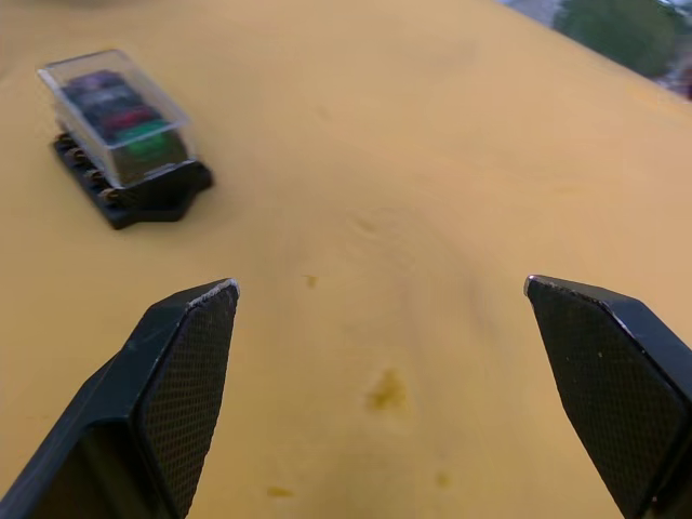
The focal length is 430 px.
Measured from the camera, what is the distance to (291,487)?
0.392 ft

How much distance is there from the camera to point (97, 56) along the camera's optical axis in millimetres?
204

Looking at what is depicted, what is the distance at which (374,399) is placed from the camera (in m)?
0.151

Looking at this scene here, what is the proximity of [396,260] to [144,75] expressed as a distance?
15.0 centimetres

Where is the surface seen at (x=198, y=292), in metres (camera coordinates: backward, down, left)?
(-0.088, 0.007, 0.031)

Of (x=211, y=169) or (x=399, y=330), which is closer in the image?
(x=399, y=330)

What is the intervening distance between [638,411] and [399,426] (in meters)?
0.091

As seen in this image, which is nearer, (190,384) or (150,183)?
(190,384)

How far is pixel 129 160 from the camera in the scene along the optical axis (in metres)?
0.177

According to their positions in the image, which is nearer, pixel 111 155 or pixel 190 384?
pixel 190 384

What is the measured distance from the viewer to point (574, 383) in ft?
0.274

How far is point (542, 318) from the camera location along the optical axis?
9.9 centimetres

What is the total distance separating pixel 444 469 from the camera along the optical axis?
132 millimetres

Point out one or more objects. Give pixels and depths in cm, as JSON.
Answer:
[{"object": "small fuses", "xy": [128, 118], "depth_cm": 18.2}]

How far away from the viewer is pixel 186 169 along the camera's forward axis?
0.194 m

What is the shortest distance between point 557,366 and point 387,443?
0.229 ft

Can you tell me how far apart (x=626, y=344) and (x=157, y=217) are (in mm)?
180

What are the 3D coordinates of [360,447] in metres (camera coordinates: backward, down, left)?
(-0.137, 0.062, -0.004)
